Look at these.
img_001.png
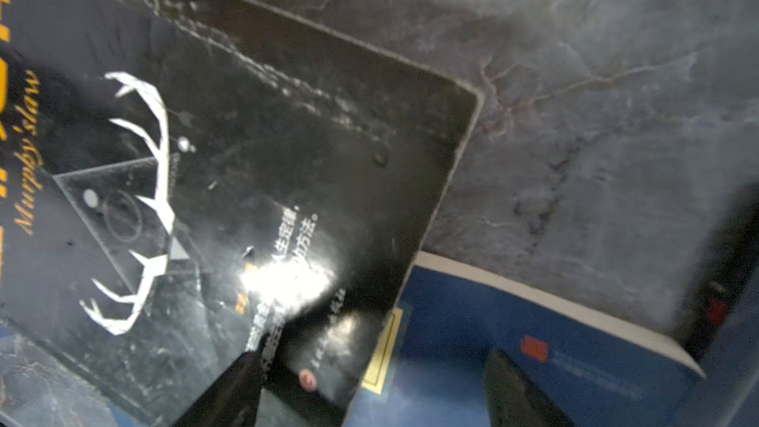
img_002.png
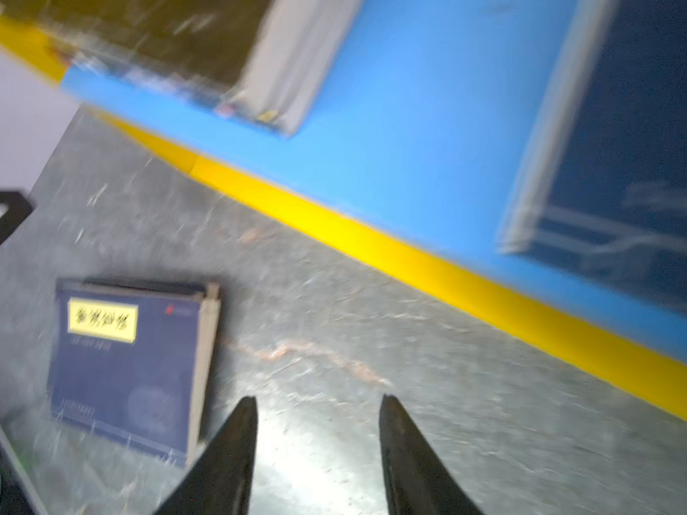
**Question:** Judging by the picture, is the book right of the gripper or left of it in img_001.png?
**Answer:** left

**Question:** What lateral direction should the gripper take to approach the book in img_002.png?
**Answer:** left

